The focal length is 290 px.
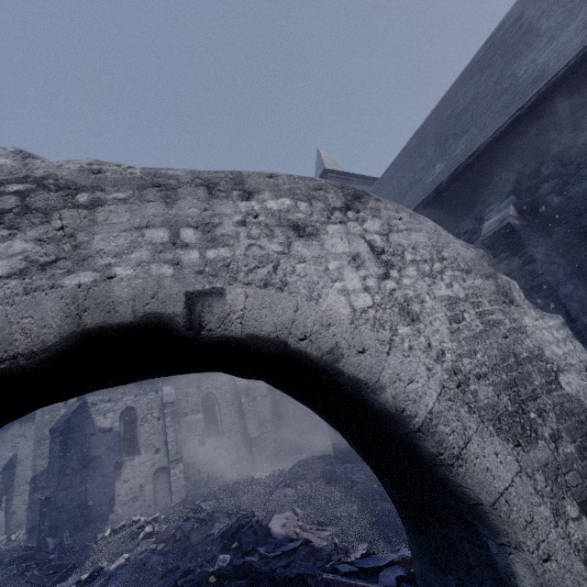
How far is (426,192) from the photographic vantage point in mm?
9094

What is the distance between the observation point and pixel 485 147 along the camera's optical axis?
6855 millimetres

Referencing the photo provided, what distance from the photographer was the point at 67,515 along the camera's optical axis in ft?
43.6

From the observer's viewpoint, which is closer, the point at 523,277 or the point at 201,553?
the point at 523,277

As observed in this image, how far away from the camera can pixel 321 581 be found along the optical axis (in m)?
3.62

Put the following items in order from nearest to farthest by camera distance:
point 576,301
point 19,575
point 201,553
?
point 576,301
point 201,553
point 19,575

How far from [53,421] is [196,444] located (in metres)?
8.35

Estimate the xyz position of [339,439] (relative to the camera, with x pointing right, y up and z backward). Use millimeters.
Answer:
(1939, -6125, -12289)

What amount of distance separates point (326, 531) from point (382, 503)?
1668 millimetres

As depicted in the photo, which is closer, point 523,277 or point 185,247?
point 185,247

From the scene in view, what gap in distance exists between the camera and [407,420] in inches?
50.9

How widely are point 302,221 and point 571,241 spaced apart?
7.04 meters

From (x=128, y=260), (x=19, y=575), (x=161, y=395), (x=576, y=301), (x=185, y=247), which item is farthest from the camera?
(x=161, y=395)

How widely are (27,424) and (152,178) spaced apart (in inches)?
1042

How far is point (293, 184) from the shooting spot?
1.78m

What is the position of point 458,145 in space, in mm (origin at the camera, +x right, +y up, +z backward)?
(4847, 4361, -8641)

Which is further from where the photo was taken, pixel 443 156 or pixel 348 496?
pixel 443 156

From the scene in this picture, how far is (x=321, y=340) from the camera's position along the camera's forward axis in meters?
1.33

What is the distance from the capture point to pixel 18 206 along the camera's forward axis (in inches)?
49.5

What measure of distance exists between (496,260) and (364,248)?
6.00 metres

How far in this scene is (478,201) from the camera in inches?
297

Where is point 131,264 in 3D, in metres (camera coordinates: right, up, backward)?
(-0.69, 0.12, -1.25)

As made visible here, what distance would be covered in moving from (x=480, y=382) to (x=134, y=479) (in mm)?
18887
